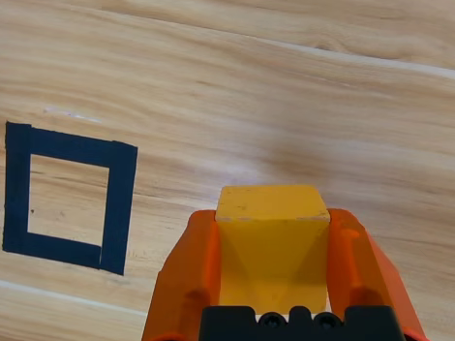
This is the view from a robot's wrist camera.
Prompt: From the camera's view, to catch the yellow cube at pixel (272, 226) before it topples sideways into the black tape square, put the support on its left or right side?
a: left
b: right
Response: a

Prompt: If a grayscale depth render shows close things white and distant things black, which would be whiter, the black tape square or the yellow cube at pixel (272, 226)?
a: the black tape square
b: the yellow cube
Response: b

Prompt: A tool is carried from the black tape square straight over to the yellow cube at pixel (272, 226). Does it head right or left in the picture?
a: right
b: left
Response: a

